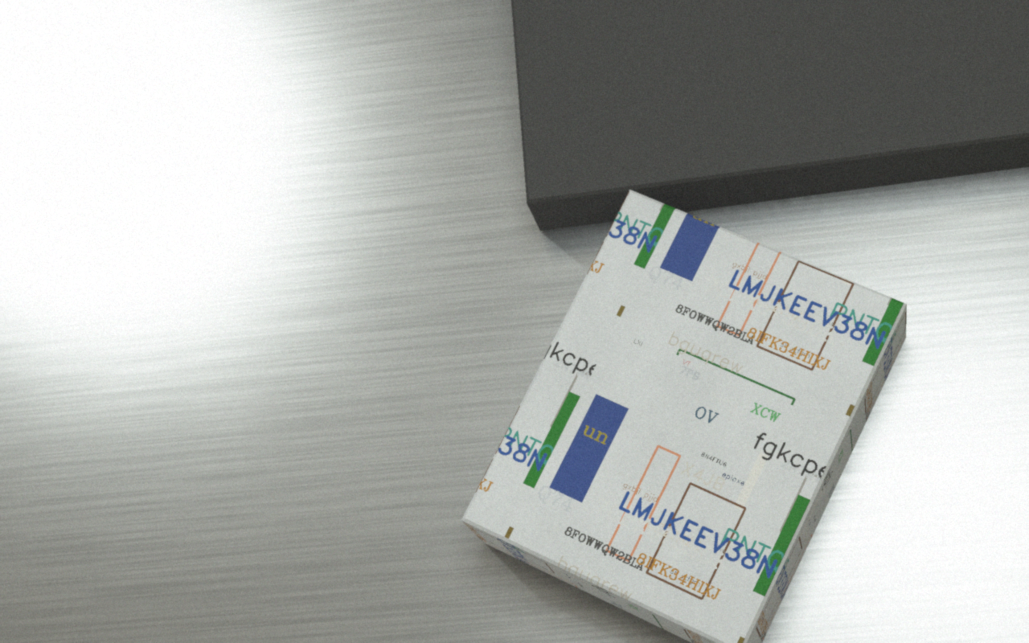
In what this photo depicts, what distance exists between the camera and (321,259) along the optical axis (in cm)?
55.6

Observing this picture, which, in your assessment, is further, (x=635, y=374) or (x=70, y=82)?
(x=70, y=82)

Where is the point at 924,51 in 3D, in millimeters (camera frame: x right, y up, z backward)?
(107, 70, -518)

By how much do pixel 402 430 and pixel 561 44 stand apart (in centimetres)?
11.3

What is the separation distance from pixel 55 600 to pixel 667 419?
0.579 feet

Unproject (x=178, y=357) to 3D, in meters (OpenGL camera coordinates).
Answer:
(-0.094, -0.010, -0.555)

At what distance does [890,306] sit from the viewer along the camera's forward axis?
492 millimetres

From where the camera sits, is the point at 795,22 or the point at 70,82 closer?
the point at 795,22

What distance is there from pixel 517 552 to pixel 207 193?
14.5 centimetres

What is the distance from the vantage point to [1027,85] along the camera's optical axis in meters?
0.51

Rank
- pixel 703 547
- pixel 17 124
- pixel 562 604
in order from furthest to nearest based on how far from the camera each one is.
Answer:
pixel 17 124 → pixel 562 604 → pixel 703 547

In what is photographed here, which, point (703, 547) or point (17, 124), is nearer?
point (703, 547)

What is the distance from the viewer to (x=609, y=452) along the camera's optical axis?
0.49 metres

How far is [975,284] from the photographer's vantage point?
0.52m

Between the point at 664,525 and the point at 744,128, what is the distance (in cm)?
10.9

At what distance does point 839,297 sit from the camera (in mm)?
495

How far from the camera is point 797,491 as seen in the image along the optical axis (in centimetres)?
48.2

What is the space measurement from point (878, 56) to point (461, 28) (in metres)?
0.12

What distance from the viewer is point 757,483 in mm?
485

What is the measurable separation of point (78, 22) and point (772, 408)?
24.6cm

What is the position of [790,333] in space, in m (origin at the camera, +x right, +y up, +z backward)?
(0.069, -0.003, -0.494)

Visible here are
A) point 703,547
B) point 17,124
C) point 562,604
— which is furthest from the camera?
point 17,124

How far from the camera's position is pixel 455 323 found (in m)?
0.54
